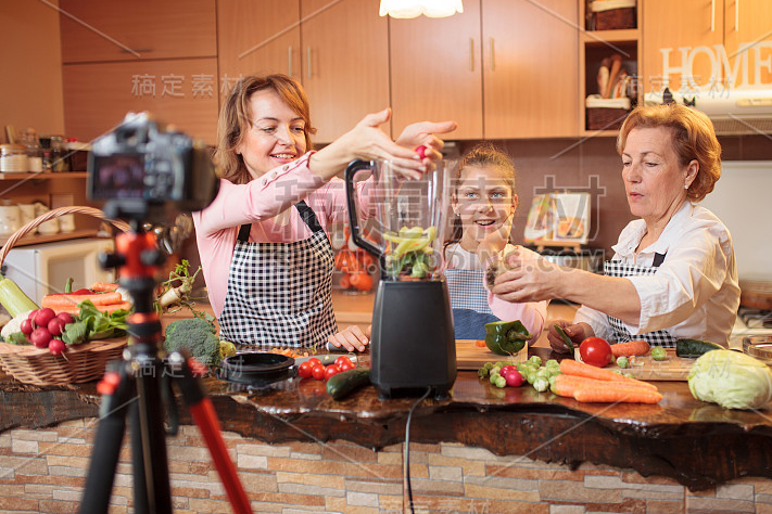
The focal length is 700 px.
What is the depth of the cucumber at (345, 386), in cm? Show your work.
Endpoints: (327, 394), (369, 370)
True size ~ 8.5 cm
Size in pixels = sqrt((369 - 327)**2 + (394 - 370)**2) = 48 px
Distance = focal length * true size / size in pixels = 700 * 8.5 / 48 = 124.0 cm
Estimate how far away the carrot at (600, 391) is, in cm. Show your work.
Endpoints: (550, 386), (662, 397)
True size ~ 19.0 cm
Size in pixels = sqrt((662 - 550)**2 + (397 - 386)**2) = 113 px
Distance = focal length * true size / size in pixels = 700 * 19.0 / 113 = 117.7 cm
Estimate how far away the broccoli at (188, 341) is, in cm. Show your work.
Endpoints: (164, 342), (219, 342)
True size ~ 10.7 cm
Size in pixels = 219 - 164 = 55 px
Distance = focal length * true size / size in pixels = 700 * 10.7 / 55 = 136.2 cm
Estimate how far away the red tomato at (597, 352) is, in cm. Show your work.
Endpoints: (579, 352), (612, 352)
True size ~ 6.5 cm
Size in pixels = 612 - 579 = 33 px
Distance = focal length * true size / size in pixels = 700 * 6.5 / 33 = 137.9 cm
